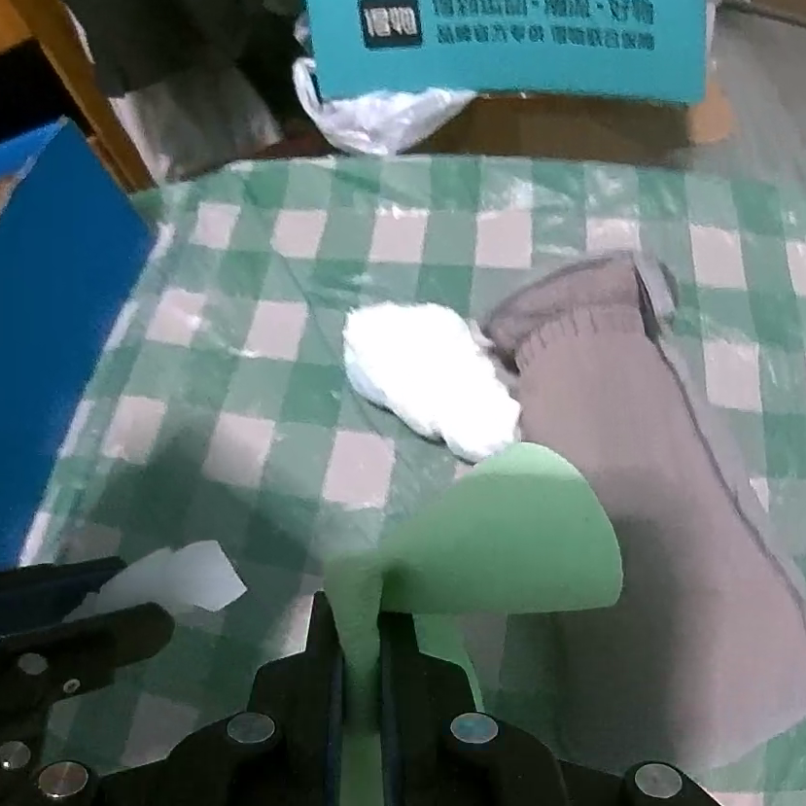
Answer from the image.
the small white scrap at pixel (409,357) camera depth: 24.7 cm.
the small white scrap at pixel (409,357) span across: 5.0 cm.
